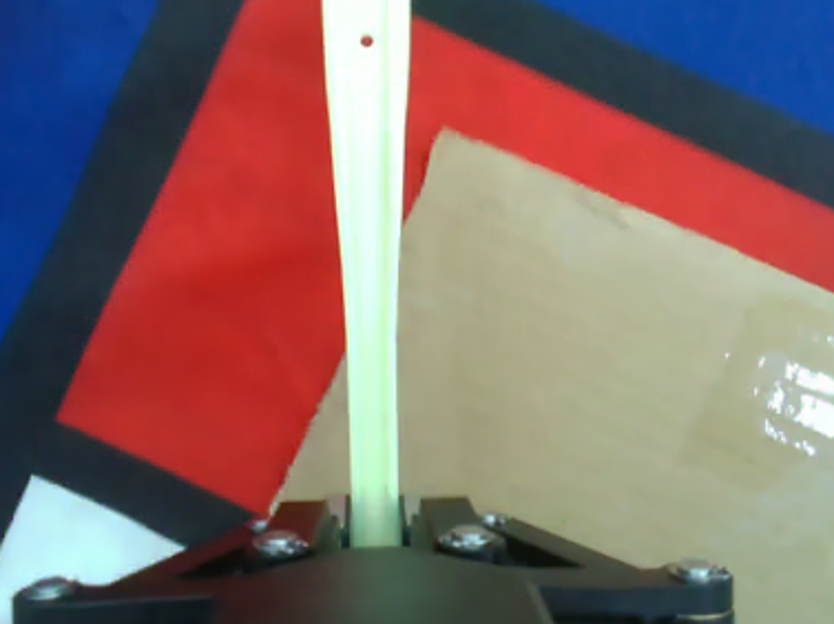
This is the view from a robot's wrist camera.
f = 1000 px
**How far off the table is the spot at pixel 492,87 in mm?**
Approximately 0mm

